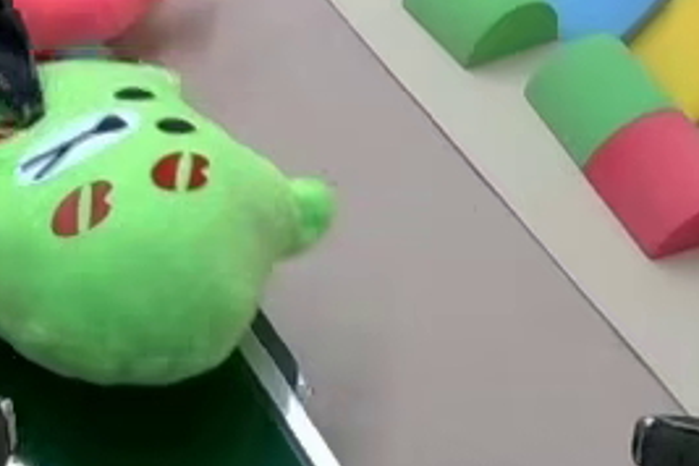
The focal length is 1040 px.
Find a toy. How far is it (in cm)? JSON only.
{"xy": [121, 229], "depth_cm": 23.4}
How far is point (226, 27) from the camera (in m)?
0.459
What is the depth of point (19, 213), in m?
0.240
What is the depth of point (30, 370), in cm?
26.5
